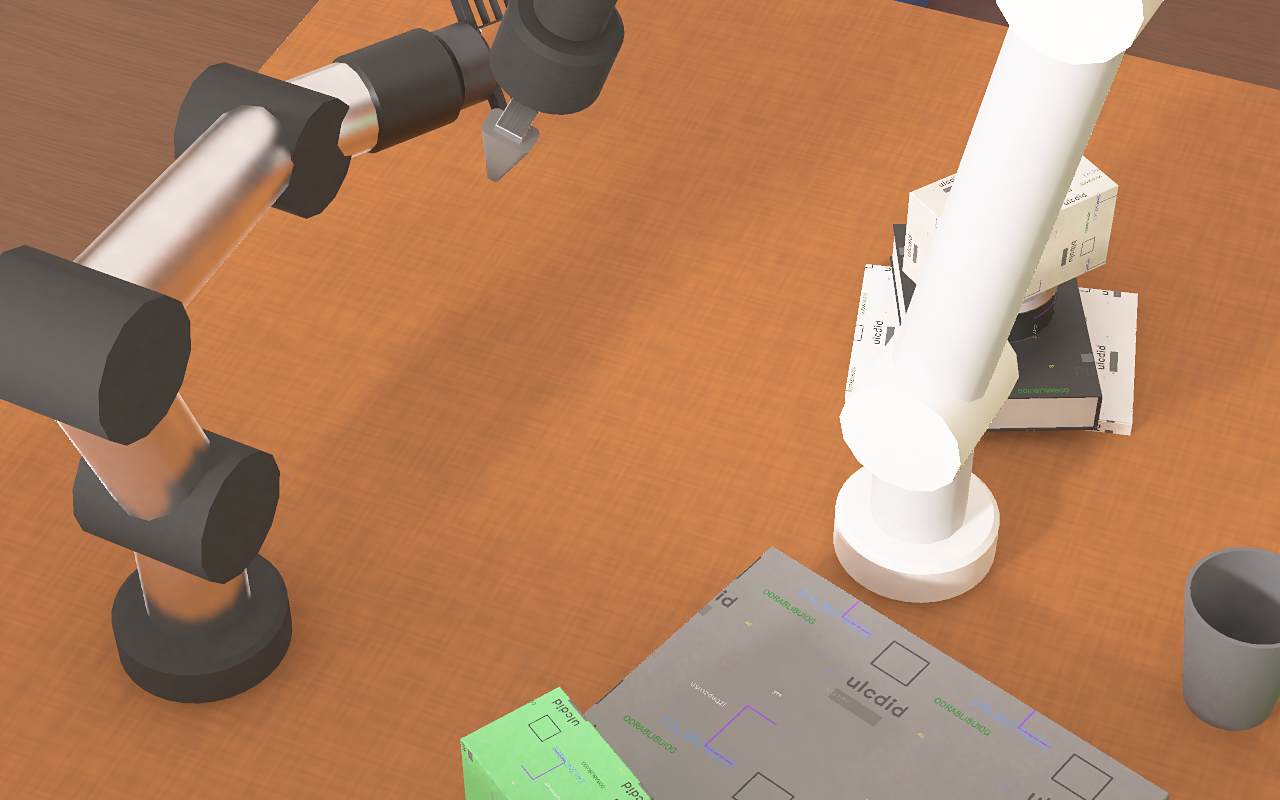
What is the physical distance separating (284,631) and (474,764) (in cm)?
27.3

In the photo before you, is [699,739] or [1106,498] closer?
[699,739]

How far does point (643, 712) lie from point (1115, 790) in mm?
275

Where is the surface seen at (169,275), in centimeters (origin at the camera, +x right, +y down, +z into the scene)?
(-26.2, -6.9, 138.6)

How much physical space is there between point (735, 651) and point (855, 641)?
0.073 metres

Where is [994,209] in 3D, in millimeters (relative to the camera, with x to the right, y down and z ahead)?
(195, -105, 1368)

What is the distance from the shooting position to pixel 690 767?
1429 mm

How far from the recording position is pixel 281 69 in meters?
1.997

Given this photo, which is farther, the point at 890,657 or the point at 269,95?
the point at 269,95

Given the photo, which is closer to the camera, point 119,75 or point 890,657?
point 890,657

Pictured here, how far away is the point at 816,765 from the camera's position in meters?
1.429

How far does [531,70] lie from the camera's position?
147.8 cm

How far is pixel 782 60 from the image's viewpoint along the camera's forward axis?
2.003 m

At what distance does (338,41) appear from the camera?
202.4 centimetres

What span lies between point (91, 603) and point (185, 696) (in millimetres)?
112

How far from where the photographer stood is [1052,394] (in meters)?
1.666

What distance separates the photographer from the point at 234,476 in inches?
56.66
